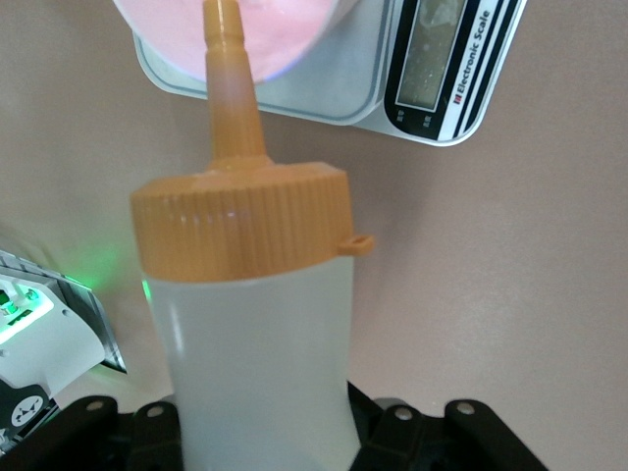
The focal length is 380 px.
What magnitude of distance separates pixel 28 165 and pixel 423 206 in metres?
0.396

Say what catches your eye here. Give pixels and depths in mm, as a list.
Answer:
- pink cup (285, 29): 167 mm
- silver kitchen scale (445, 70): 184 mm
- bottle (253, 324): 78 mm

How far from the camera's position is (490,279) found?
265 millimetres

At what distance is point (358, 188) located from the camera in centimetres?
26.3

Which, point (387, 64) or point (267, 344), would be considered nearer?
point (267, 344)

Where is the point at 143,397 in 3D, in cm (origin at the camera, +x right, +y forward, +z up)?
(-29.0, 63.2, -27.0)

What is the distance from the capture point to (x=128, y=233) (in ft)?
1.282

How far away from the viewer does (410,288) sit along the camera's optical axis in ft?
0.971

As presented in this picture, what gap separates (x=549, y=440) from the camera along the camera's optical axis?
334mm

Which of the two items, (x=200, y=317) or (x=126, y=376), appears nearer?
(x=200, y=317)

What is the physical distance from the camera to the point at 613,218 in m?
0.214

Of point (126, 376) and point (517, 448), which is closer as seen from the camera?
point (517, 448)

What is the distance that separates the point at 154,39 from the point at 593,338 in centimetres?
33.7

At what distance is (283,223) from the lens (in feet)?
0.242

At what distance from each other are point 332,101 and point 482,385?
27.2cm

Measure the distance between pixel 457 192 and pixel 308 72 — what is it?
118mm

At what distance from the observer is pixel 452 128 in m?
0.199

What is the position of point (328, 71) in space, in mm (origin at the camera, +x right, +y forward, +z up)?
(6, 191, 84)
